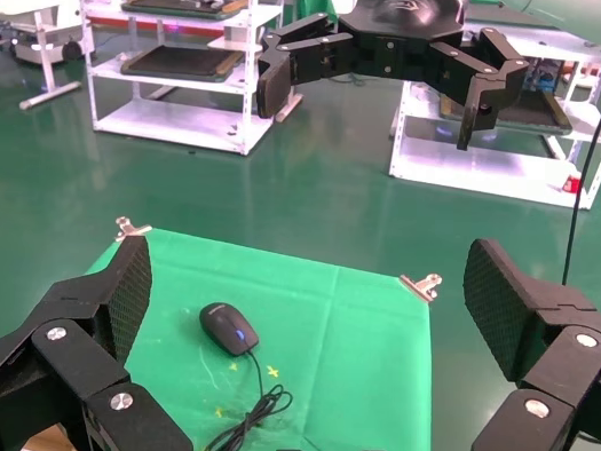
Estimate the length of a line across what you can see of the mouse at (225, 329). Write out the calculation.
True span ~ 5.4 cm
Endpoints: (214, 341), (241, 314)
Span in the image = sqrt((241 - 214)**2 + (341 - 314)**2) = 38 px
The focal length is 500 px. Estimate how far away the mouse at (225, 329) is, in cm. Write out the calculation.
Depth = focal length * true span / span in the image = 500 * 5.4 / 38 = 71.1 cm
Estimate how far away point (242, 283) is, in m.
0.863
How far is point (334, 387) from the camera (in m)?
0.690
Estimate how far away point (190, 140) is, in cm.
265.2
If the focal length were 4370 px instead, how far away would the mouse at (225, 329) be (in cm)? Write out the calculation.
Depth = focal length * true span / span in the image = 4370 * 5.4 / 38 = 621.0 cm
